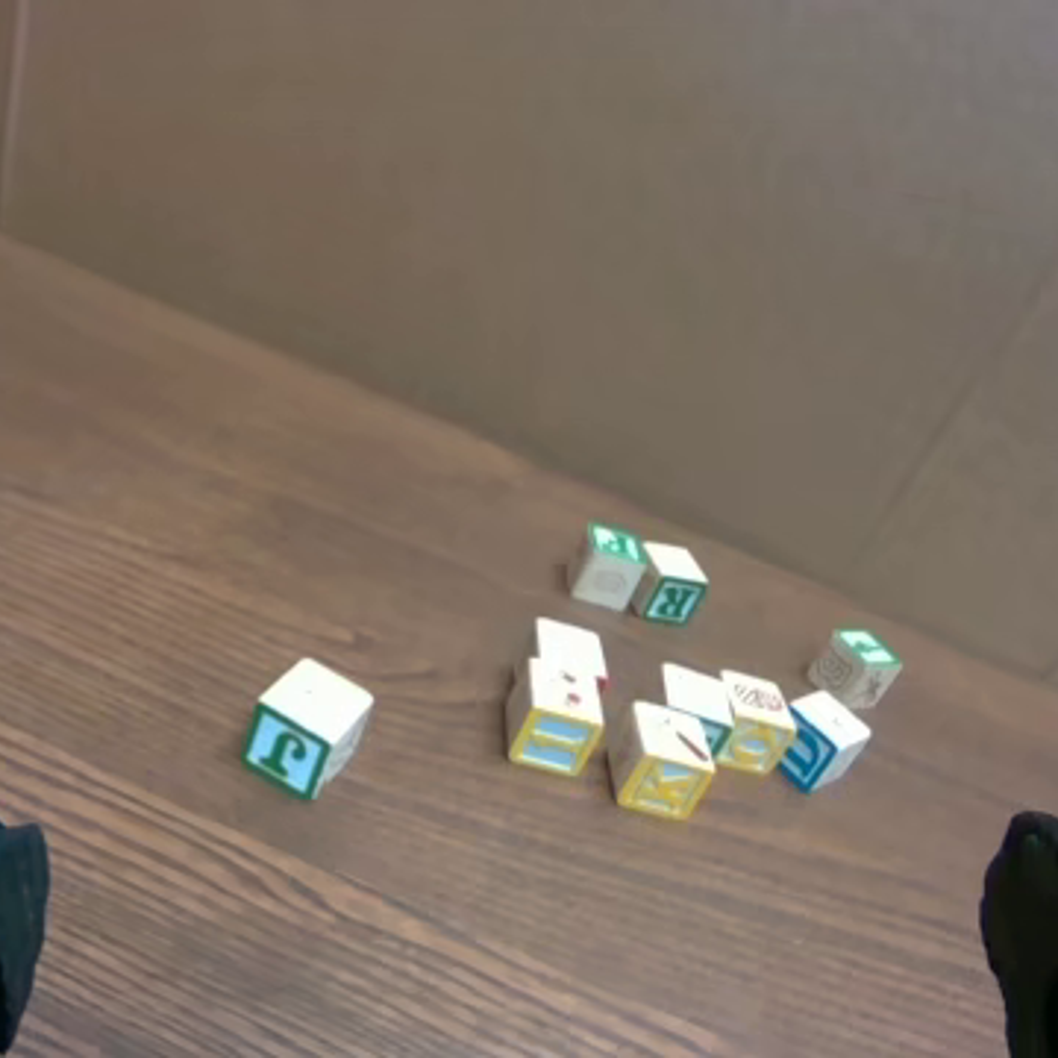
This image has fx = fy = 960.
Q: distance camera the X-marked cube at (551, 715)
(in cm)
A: It's about 36.1 cm away.
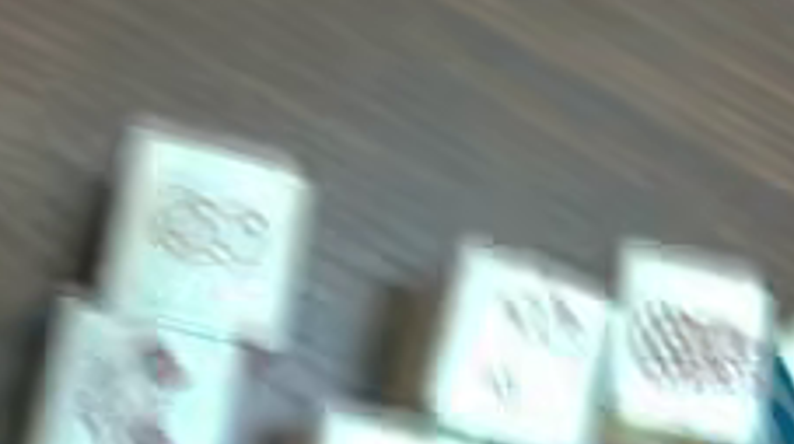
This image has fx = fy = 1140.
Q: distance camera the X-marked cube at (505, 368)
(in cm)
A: It's about 19.5 cm away.
